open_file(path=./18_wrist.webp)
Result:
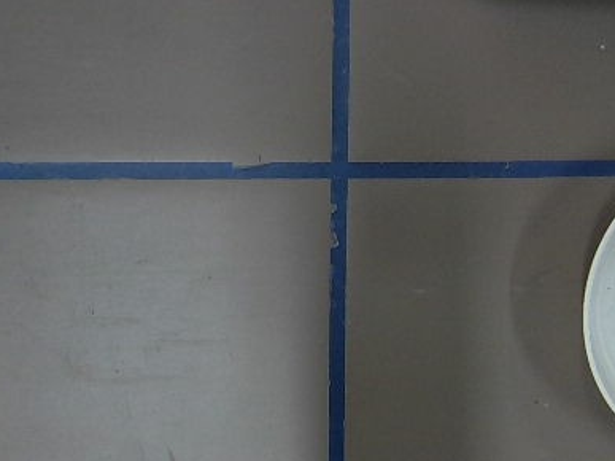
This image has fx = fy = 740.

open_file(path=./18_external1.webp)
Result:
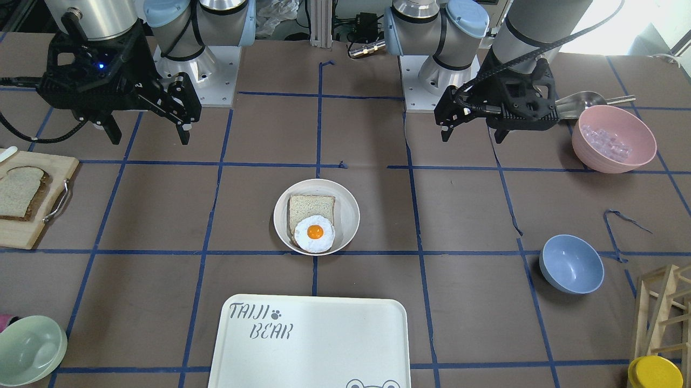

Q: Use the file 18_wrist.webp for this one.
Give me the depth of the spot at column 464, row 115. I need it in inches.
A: 17.7
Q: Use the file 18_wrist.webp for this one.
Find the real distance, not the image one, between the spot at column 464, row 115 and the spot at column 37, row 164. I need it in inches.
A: 10.1
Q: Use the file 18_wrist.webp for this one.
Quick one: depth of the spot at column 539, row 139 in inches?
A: 17.8
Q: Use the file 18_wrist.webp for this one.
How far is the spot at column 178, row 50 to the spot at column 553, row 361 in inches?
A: 11.7
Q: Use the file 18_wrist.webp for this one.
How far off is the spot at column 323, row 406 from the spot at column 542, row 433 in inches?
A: 5.6
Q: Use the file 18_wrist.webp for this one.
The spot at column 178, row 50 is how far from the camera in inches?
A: 17.3
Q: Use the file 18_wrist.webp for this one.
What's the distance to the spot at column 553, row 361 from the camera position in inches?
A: 18.2
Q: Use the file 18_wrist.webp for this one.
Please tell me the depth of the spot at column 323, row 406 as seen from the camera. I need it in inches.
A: 18.1
